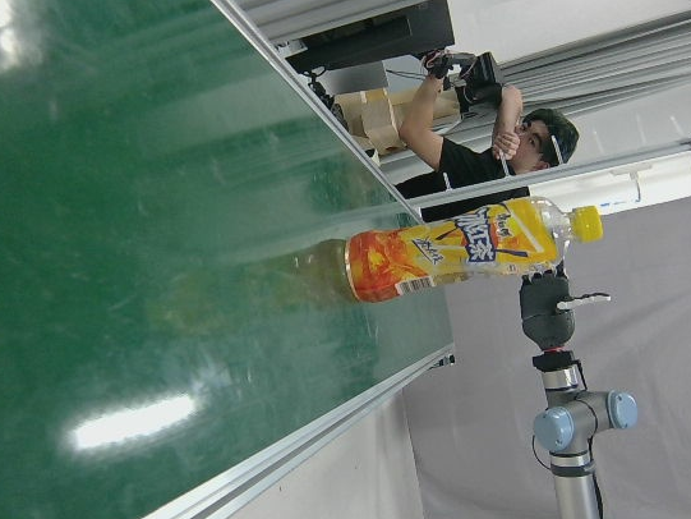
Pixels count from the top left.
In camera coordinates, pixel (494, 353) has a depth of 1.572 metres.
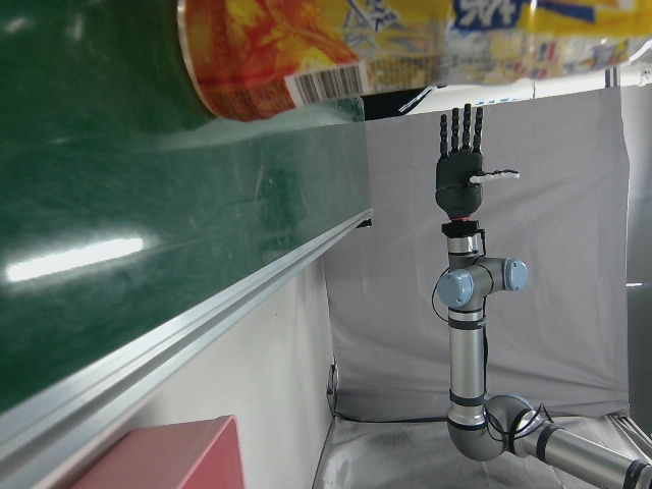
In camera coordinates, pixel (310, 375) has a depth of 1.266 metres.
